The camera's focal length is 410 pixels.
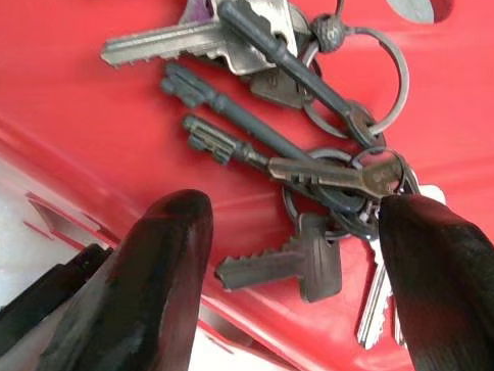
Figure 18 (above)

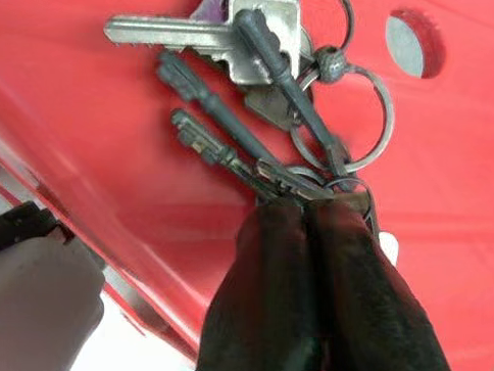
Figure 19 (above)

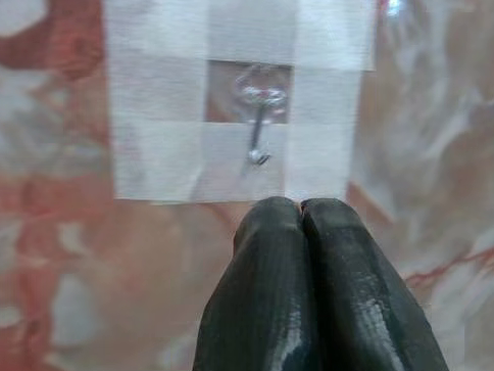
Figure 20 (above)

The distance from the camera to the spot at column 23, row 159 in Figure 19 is 100 millimeters.
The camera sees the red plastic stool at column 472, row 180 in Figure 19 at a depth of 155 millimeters.
